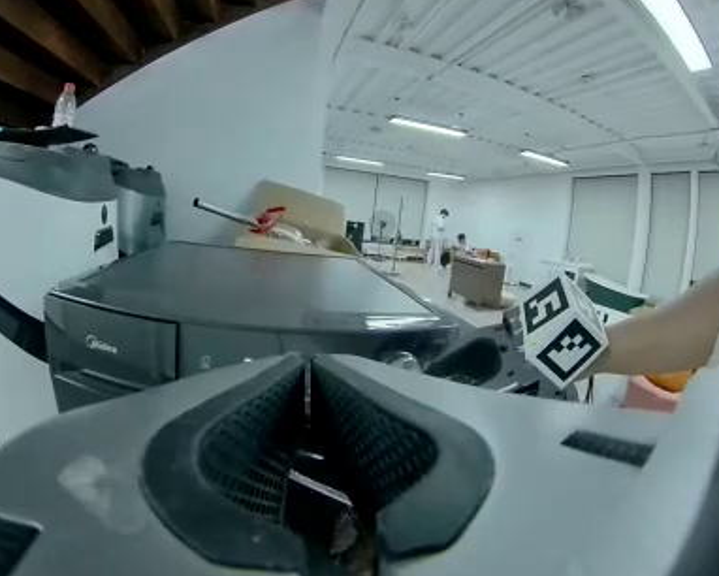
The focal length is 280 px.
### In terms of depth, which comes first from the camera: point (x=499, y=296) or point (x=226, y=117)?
Point (x=226, y=117)

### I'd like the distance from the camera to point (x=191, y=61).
1.10 m

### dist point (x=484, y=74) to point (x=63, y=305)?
3.45 m

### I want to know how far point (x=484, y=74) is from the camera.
2.34 m

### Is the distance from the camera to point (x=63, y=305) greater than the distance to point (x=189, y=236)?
No

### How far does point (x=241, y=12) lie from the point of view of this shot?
1.05 m

